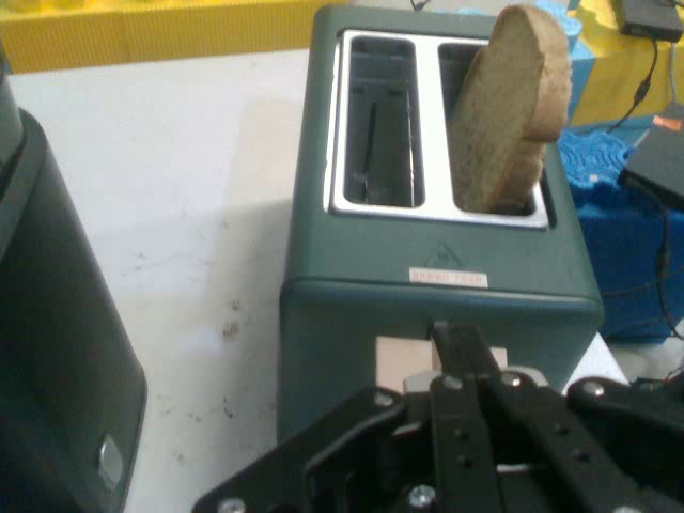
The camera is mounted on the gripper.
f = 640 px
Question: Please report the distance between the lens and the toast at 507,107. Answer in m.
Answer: 0.297 meters

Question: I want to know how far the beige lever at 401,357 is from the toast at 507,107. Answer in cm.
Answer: 12.9 centimeters

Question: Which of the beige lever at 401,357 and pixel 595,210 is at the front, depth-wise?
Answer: The beige lever at 401,357

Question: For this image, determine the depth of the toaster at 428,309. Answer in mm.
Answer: 250 millimeters

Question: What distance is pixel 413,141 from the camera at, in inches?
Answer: 12.9 inches

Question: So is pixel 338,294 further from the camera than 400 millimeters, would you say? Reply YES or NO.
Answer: NO

